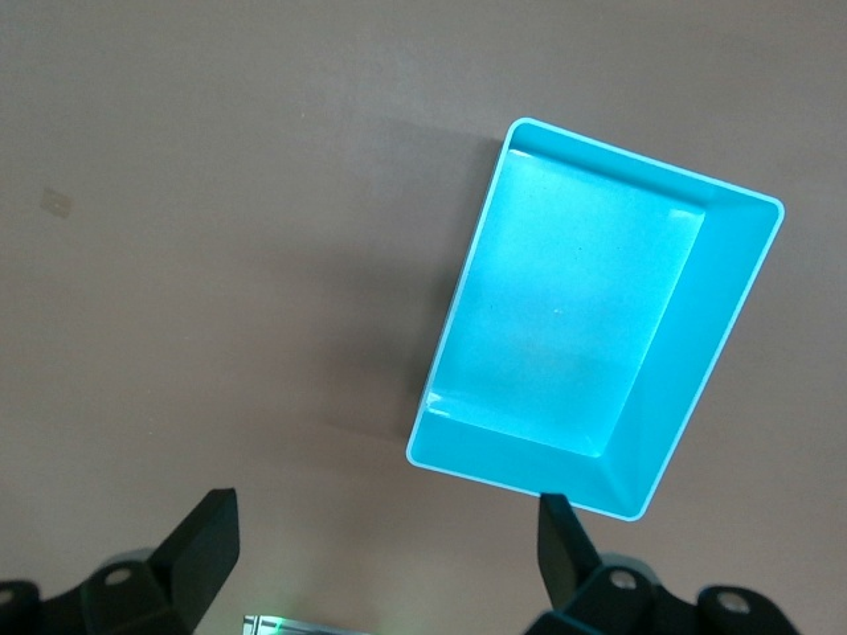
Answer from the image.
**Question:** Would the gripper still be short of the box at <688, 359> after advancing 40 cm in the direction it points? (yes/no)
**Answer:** No.

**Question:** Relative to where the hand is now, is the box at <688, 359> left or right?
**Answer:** Right.

